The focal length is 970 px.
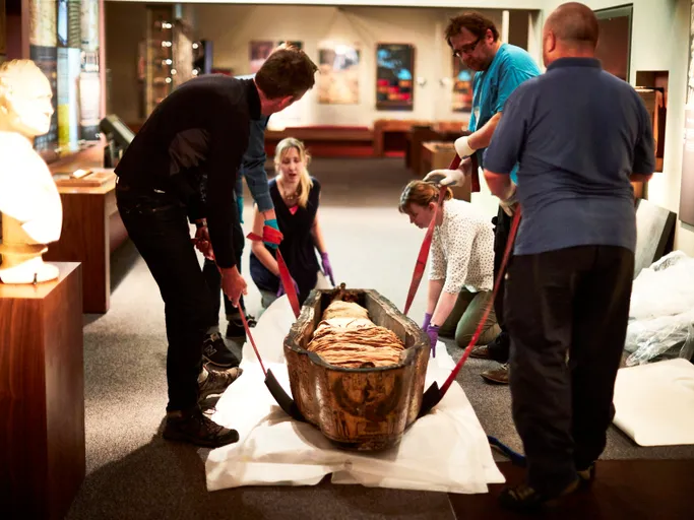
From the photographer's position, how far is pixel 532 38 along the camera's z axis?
27.1ft

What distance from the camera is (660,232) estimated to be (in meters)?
5.60

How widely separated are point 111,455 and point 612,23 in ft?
15.1

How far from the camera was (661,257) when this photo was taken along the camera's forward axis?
5523mm

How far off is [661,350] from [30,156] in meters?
3.09

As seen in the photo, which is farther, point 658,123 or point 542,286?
point 658,123

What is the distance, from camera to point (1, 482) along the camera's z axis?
2.86 meters

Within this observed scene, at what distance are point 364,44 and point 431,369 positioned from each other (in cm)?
1501

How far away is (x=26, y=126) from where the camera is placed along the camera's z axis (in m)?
2.89

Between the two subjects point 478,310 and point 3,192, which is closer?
point 3,192

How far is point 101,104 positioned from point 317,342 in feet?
18.6

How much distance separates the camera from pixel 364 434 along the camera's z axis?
3257 mm

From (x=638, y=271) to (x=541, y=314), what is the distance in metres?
3.18

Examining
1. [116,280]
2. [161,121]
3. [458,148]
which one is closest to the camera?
[161,121]

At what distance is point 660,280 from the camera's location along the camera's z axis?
16.7 feet

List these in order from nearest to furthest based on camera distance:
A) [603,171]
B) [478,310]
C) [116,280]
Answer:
[603,171] → [478,310] → [116,280]

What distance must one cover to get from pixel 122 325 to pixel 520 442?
264cm

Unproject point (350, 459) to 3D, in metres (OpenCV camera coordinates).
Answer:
(0.01, 0.68, 3.30)

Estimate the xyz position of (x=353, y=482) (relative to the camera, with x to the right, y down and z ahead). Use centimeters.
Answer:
(2, 74, 322)

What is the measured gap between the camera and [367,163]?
16528mm

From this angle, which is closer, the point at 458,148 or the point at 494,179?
the point at 494,179

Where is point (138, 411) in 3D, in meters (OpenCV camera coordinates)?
(-0.86, 0.62, 3.99)

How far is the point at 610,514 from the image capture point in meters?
3.02
